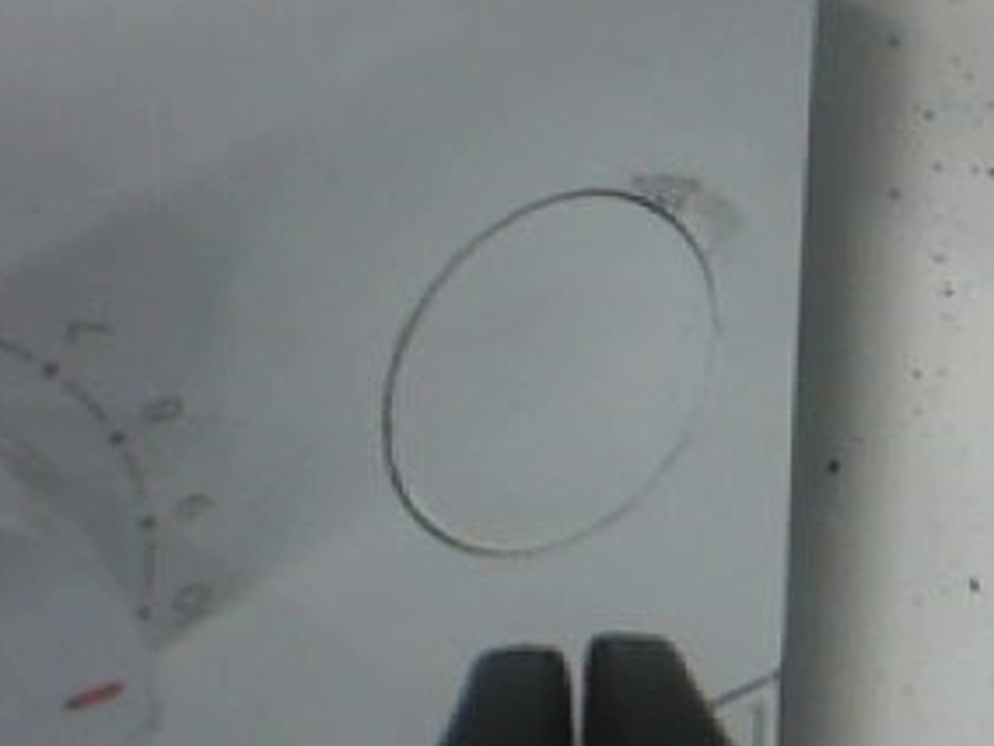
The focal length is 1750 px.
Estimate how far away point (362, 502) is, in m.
0.141
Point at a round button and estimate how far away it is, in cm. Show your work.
Position in the image: (551, 373)
Edge pixels: (411, 516), (690, 236)
Size in pixels = √((690 − 411)² + (516 − 236)²) = 395 px
Real size ≈ 3.3 cm
Distance = focal length × real size / size in pixels = 1750 × 3.3 / 395 = 14.6 cm
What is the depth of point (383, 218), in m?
0.132
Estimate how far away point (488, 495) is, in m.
0.148
